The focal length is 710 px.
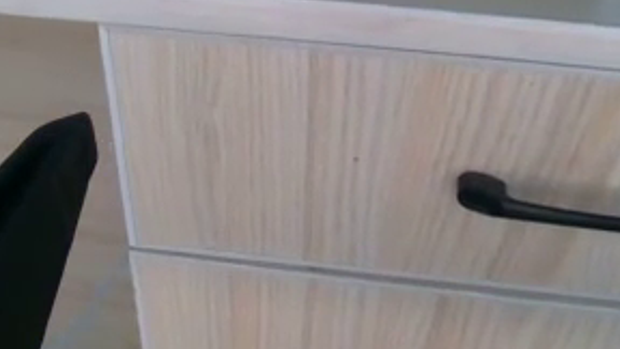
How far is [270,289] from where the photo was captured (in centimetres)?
39.5

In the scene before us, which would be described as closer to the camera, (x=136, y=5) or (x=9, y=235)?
(x=9, y=235)

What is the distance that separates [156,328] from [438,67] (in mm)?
241

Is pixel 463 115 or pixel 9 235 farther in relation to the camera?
pixel 463 115

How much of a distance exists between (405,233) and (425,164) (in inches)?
1.84

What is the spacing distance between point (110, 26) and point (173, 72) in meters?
0.032

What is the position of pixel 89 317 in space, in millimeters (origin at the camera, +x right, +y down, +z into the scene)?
(-353, 228, 1122)

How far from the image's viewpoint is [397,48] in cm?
28.8

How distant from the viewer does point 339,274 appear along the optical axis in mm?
383

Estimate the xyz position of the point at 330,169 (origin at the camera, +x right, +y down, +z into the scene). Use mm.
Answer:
(9, -2, 335)

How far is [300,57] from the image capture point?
0.972 feet

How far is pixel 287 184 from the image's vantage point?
0.345 meters

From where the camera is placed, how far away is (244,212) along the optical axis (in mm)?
361

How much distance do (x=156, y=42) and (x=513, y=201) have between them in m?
0.174

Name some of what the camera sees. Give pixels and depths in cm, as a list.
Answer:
- drawer handle (556, 210): 32.2 cm

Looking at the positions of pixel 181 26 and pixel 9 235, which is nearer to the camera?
pixel 9 235

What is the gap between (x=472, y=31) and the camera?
10.93 inches

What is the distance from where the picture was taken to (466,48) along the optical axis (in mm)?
284
